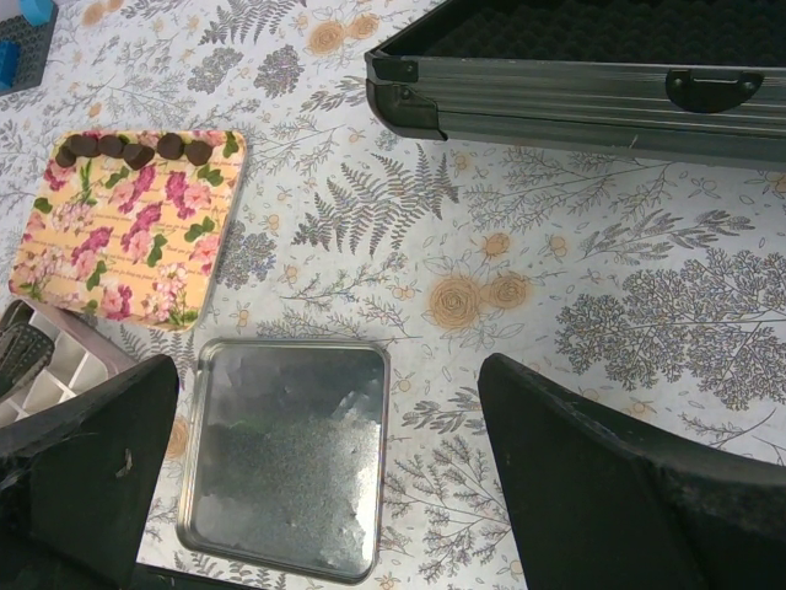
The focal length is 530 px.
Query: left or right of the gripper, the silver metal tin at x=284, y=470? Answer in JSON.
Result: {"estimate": "left"}
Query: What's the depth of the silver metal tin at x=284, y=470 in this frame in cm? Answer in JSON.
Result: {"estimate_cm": 44.9}
